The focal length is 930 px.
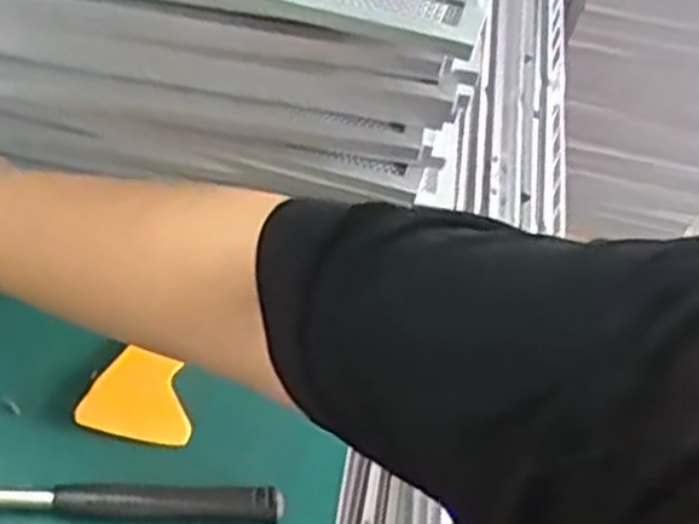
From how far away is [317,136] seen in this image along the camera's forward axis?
54.1 cm

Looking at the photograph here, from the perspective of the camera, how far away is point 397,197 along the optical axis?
1.845 ft

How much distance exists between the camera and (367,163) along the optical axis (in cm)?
55.2

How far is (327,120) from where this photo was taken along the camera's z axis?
530 mm

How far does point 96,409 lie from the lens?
560 millimetres

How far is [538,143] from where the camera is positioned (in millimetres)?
1124

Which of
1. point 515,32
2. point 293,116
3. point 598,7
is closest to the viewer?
point 293,116

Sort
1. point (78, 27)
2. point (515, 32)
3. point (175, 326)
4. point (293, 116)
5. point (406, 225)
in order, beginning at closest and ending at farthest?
1. point (406, 225)
2. point (175, 326)
3. point (78, 27)
4. point (293, 116)
5. point (515, 32)

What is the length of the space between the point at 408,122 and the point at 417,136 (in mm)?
17

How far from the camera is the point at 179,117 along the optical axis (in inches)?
21.29

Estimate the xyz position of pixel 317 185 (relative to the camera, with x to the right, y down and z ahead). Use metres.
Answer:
(-0.020, -0.045, 0.564)

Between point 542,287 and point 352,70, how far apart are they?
0.652 ft

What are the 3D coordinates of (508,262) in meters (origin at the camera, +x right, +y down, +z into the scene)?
(0.059, 0.001, 0.356)

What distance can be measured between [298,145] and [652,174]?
123.6 centimetres

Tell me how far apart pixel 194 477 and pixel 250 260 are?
21.2 centimetres

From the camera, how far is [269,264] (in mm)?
393

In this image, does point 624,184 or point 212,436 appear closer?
point 212,436

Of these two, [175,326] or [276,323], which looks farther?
[175,326]

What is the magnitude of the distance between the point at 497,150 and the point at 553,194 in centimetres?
11.2

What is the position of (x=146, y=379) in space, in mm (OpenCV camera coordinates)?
(-128, 74, 575)

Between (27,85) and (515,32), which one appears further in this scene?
(515,32)

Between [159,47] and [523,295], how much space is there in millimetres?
255

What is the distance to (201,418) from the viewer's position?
579 mm
